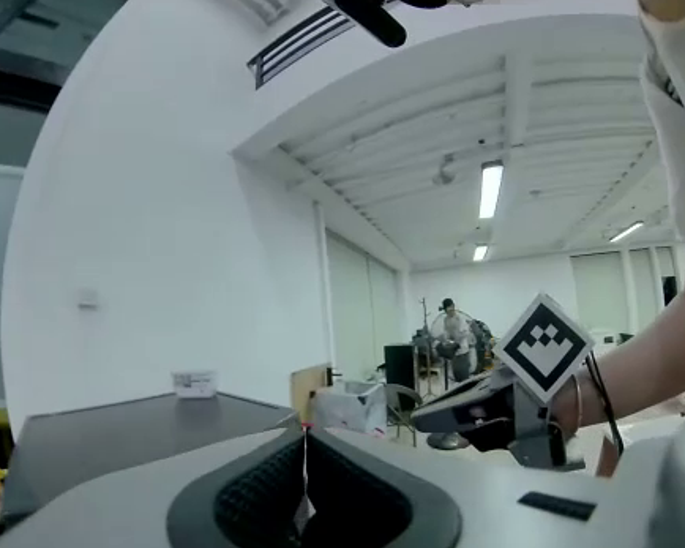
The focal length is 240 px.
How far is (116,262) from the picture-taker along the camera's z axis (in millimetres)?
816

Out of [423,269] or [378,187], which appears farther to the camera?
[423,269]

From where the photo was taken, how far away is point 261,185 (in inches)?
71.93

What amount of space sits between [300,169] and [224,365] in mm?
2004

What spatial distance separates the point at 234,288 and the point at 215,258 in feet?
0.77

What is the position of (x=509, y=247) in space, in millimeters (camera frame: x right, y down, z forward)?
(3413, -619, 4551)

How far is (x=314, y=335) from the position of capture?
2156 millimetres

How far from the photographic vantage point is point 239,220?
5.142 feet

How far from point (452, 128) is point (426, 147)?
0.31m

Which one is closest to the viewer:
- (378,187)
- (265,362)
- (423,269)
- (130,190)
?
(130,190)

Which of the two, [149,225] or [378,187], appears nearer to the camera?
[149,225]

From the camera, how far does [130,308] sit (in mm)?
842

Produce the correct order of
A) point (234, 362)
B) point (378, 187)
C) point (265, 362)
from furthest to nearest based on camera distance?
point (378, 187) > point (265, 362) > point (234, 362)

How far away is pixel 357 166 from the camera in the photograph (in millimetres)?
2523

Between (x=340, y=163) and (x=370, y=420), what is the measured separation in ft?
8.07

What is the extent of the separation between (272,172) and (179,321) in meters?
1.49

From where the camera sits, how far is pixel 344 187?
286.7 cm

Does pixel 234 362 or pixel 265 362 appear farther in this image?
pixel 265 362

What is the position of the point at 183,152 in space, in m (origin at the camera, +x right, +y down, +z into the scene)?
(-0.949, -0.802, 1.224)

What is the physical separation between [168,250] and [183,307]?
328 mm

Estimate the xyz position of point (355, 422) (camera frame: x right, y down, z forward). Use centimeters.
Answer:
(13.7, 113.6, 162.4)

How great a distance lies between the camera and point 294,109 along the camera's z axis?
1449mm

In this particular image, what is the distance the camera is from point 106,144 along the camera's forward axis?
79.4 cm
